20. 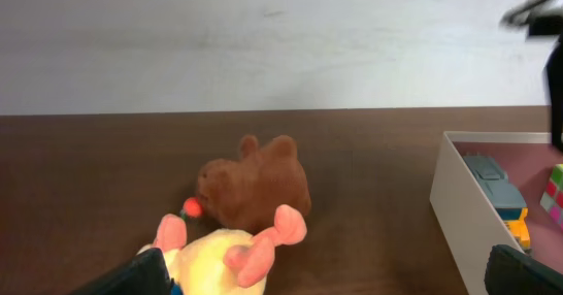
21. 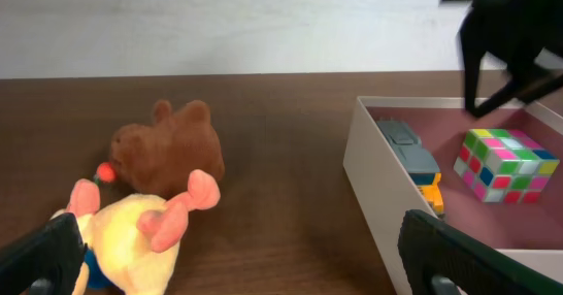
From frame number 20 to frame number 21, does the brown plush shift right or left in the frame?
Left
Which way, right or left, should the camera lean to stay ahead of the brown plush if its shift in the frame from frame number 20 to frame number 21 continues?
Left
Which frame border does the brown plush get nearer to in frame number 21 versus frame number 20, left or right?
Left
